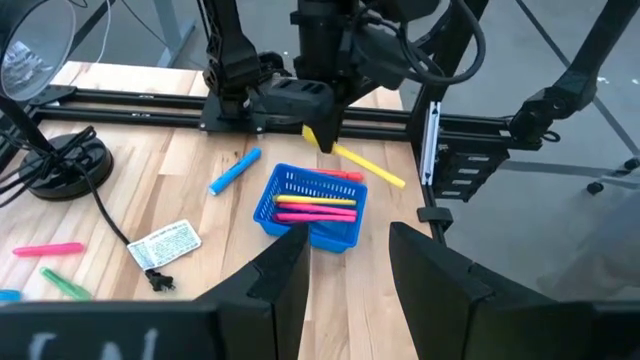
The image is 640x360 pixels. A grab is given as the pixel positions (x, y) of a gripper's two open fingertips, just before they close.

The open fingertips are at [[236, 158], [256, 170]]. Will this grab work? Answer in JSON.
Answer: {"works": true}

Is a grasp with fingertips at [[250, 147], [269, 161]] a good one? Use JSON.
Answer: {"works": false, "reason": "off_balance"}

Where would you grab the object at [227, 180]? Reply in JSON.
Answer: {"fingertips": [[224, 163], [250, 180]]}

